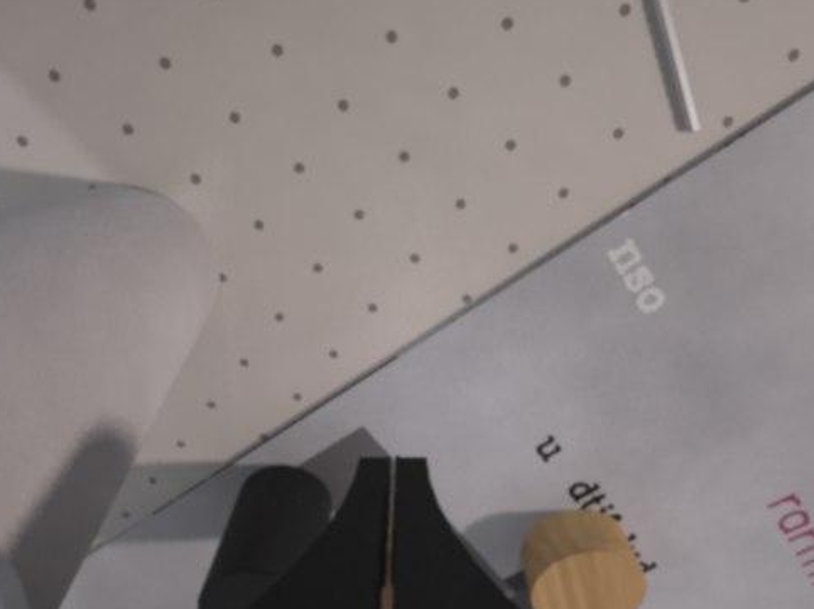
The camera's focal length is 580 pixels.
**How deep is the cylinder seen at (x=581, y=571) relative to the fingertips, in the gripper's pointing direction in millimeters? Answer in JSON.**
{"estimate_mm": 34}

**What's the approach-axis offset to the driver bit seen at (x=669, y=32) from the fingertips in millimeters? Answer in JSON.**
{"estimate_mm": 52}

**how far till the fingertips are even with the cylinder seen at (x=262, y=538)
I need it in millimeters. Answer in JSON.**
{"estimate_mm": 18}

